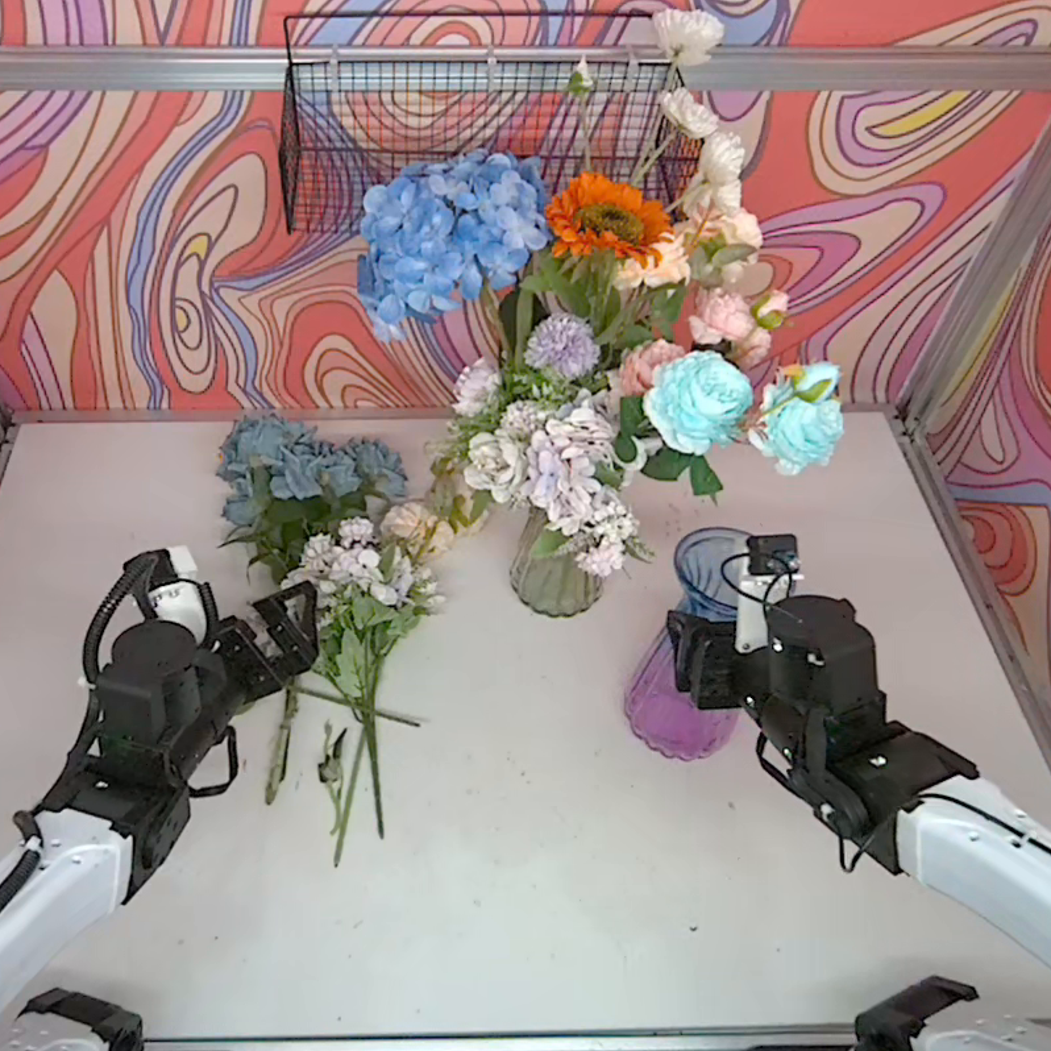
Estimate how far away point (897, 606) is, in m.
1.061
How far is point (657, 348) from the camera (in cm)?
79.9
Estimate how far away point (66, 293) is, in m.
1.139
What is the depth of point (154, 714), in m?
0.640
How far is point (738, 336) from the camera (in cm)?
80.1
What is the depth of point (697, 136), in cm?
78.2
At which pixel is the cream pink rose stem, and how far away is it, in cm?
(710, 245), 85.3 cm
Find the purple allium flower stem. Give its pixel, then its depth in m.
(561, 344), 0.822 m
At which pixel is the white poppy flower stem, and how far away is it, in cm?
(686, 33), 76.7 cm
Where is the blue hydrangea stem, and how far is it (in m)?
(443, 232), 0.722 m
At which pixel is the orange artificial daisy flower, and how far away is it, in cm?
(593, 211), 77.1 cm
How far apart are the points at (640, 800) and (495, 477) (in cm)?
35.1
